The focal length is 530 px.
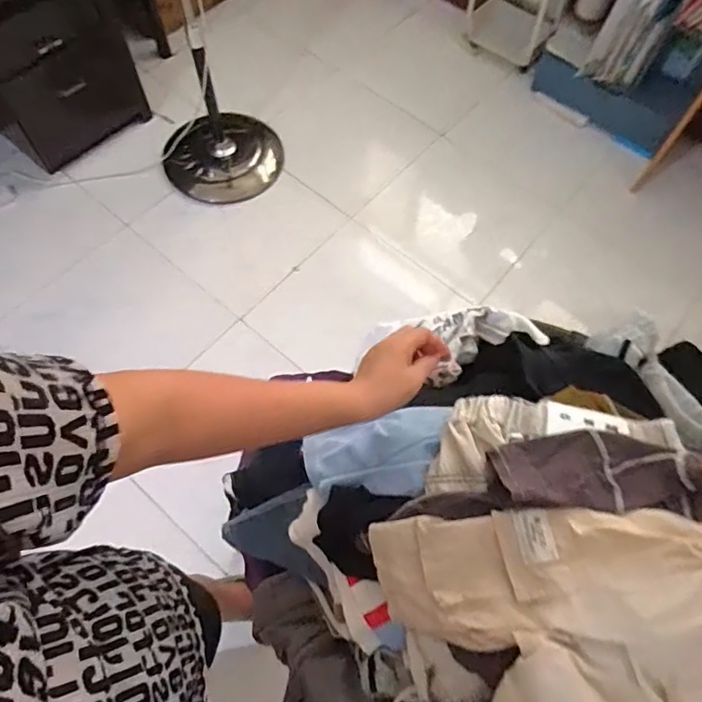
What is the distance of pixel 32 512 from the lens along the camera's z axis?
0.251m

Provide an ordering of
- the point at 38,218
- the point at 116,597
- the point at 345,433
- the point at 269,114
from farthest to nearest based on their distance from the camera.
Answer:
the point at 269,114
the point at 38,218
the point at 345,433
the point at 116,597

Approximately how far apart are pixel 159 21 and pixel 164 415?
2.198m

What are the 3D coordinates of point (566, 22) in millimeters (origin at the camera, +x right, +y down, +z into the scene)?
(708, -1082, 1710)

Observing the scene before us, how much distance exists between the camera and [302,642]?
0.736 m

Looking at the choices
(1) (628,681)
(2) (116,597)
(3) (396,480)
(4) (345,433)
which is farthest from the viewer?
(4) (345,433)

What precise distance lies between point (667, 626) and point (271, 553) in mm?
494

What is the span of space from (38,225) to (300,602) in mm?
1435

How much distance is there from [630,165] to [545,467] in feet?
5.154

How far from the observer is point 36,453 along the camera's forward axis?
267 millimetres

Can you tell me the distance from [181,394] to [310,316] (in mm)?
1181

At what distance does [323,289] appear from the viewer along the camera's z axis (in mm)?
1604

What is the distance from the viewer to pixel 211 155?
1685mm

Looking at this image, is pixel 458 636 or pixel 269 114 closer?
pixel 458 636

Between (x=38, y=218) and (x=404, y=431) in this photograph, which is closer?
(x=404, y=431)

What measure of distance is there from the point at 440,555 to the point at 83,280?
1565 mm

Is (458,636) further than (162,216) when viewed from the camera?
No

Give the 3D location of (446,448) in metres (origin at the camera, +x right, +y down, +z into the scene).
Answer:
(0.109, 0.109, 0.598)

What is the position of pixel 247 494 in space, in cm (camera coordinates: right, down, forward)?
(-15.5, 21.6, 80.5)

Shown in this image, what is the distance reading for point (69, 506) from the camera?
29.9cm

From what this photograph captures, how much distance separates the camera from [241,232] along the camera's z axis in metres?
1.678

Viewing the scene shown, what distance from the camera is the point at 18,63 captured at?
123.0cm

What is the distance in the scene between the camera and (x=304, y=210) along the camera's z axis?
1656mm
